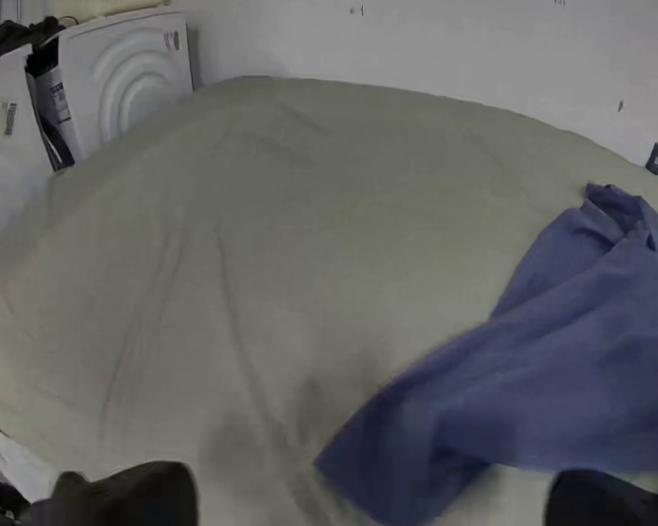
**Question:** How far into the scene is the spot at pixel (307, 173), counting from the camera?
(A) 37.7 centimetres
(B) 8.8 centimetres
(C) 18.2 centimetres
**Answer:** (A) 37.7 centimetres

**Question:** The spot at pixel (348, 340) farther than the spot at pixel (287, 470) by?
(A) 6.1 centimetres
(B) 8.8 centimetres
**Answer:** (A) 6.1 centimetres

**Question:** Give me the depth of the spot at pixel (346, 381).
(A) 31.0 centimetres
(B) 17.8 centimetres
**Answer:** (B) 17.8 centimetres

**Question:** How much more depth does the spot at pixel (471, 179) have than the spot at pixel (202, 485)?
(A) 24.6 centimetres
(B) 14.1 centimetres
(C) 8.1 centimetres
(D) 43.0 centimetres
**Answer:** (A) 24.6 centimetres

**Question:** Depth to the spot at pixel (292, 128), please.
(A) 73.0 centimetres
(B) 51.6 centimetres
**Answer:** (B) 51.6 centimetres

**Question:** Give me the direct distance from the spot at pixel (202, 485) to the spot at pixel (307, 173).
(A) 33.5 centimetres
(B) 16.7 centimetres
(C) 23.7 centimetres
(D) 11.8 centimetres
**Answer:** (A) 33.5 centimetres

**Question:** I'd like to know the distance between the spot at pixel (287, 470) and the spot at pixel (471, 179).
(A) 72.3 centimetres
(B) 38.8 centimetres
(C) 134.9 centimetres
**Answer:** (B) 38.8 centimetres

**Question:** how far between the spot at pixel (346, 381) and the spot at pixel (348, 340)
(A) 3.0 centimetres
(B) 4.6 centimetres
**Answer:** (A) 3.0 centimetres

